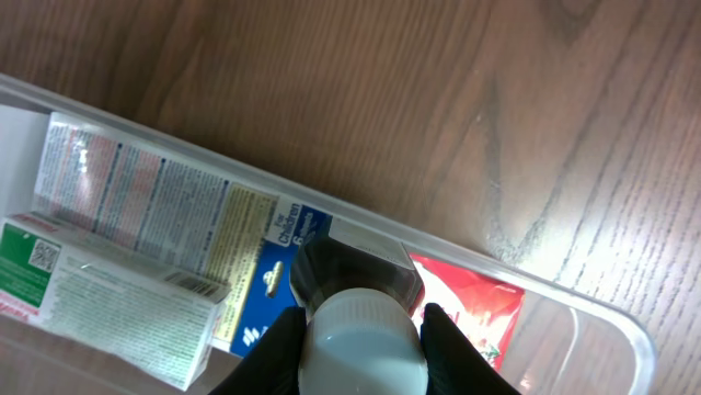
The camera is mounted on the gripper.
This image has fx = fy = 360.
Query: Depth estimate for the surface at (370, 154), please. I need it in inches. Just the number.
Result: 8.9
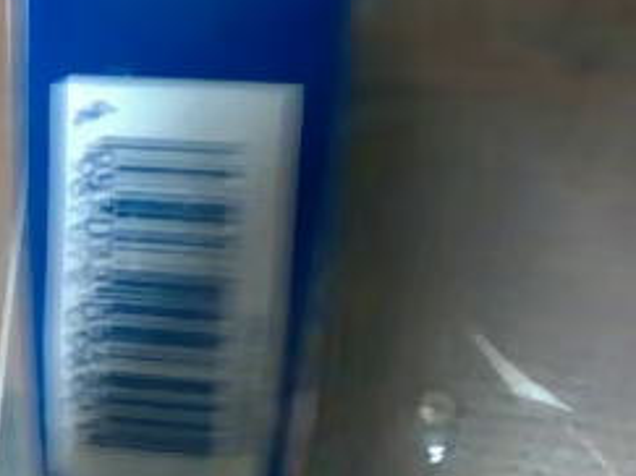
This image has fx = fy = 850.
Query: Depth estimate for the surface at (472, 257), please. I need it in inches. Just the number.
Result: 6.6
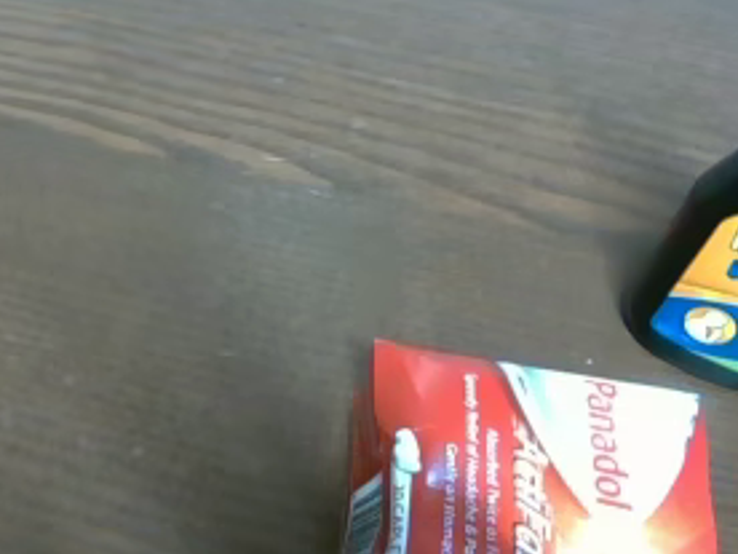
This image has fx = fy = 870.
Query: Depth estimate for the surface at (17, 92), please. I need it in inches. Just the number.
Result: 12.6
